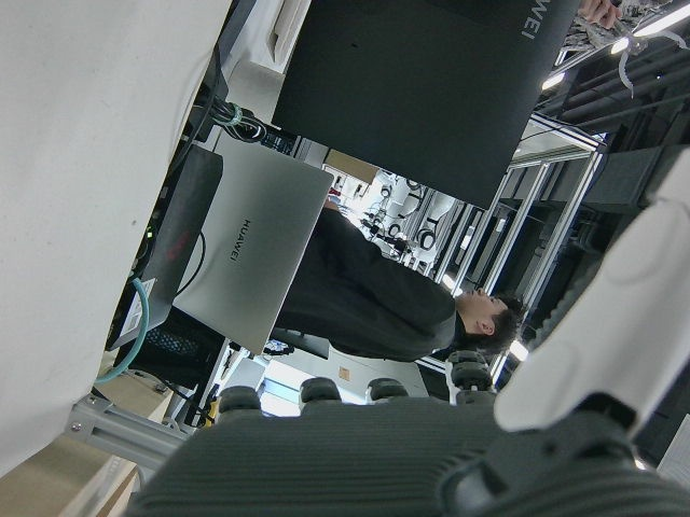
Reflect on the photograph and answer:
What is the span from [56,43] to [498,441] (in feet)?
0.899

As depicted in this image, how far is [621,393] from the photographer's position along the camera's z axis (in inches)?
3.04

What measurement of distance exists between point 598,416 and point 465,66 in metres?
0.623

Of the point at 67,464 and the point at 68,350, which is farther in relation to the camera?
the point at 67,464

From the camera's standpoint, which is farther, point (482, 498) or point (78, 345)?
point (78, 345)

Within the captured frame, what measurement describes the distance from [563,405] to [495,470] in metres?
0.015

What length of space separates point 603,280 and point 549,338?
13 millimetres

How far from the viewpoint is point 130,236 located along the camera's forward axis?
1.431 feet

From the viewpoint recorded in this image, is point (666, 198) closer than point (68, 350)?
Yes

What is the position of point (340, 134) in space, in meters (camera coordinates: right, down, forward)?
(-0.008, -0.169, 0.660)

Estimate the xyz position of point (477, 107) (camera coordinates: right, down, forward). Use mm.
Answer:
(166, -198, 636)

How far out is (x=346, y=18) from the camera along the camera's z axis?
0.628 m

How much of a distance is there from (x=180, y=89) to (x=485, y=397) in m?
0.361

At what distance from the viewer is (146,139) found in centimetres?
38.7

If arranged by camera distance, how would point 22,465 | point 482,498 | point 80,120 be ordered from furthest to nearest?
point 22,465
point 80,120
point 482,498

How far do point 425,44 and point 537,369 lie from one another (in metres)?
0.617

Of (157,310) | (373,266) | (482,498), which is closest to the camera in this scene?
(482,498)

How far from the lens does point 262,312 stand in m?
0.800

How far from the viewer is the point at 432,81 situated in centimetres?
63.3

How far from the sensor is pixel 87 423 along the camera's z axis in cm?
45.8

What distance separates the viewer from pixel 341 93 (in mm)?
648

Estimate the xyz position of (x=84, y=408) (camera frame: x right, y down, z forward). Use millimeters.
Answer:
(-242, 136, 461)

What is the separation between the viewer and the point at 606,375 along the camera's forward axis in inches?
3.06
